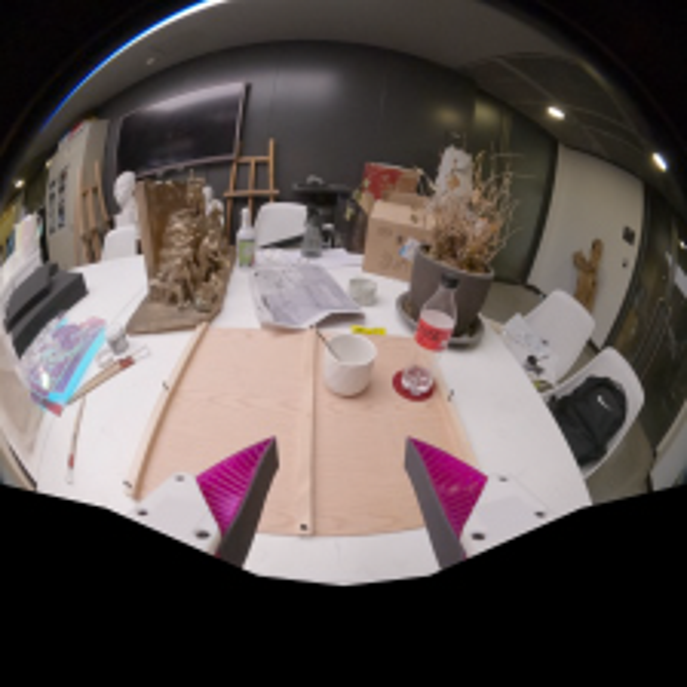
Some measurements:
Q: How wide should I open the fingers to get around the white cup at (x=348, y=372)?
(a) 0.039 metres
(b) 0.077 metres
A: (b) 0.077 metres
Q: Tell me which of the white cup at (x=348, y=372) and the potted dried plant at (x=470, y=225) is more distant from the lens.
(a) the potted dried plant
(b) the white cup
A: (a) the potted dried plant
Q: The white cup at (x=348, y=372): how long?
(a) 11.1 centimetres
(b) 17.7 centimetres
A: (a) 11.1 centimetres
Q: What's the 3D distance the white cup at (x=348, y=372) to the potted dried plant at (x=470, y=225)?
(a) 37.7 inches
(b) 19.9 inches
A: (b) 19.9 inches
